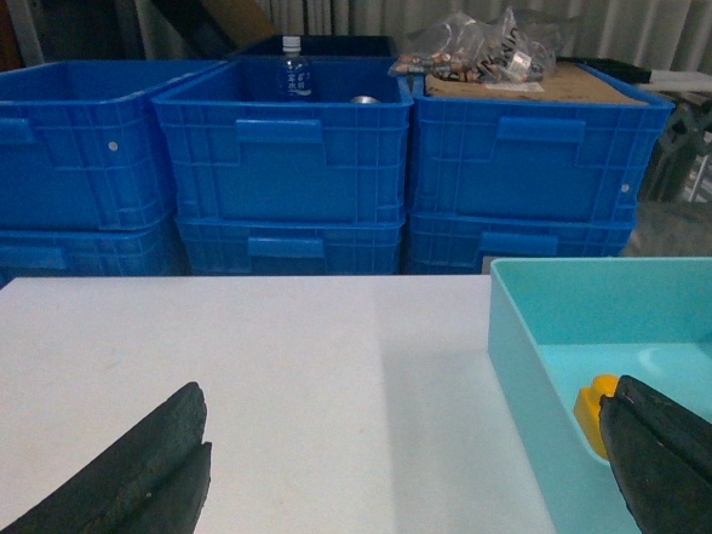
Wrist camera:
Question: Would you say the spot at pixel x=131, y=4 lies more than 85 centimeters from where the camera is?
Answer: Yes

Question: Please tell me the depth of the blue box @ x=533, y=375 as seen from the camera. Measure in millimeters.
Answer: 347 millimeters

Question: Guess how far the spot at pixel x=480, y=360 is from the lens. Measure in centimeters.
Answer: 48.5 centimeters

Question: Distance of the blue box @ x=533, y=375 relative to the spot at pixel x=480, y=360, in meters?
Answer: 0.139 meters

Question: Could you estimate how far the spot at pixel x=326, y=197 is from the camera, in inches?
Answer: 25.3 inches

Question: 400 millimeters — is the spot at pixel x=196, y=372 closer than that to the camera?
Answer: No

